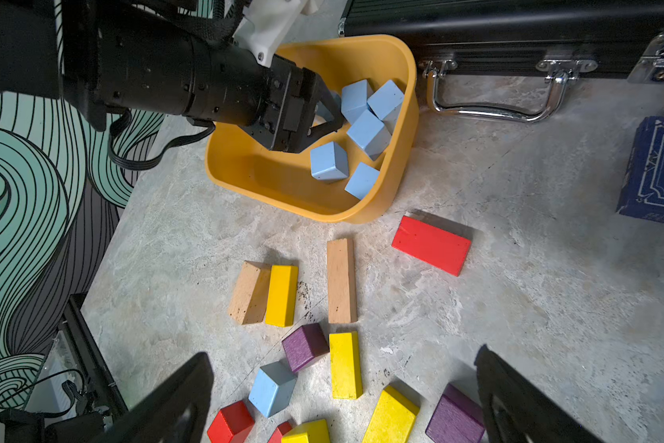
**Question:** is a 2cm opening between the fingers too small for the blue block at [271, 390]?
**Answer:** yes

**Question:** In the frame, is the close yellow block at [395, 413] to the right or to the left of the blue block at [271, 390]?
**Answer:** right

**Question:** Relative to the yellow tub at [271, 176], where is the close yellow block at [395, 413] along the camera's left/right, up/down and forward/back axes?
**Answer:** 13.0cm to the right, 19.2cm down, 13.4cm back

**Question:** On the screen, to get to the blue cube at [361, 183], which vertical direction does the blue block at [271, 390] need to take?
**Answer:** up

